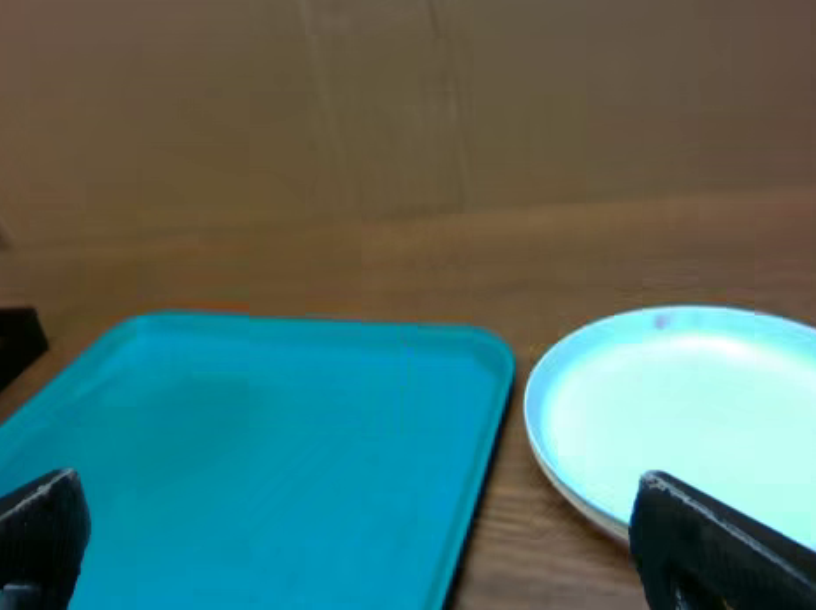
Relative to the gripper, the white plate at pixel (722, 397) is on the right.
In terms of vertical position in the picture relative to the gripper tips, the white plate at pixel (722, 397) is further up.
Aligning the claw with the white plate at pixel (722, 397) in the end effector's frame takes 8.4 in right and 4.8 in down.
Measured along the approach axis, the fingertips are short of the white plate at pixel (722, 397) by 8.1 in.
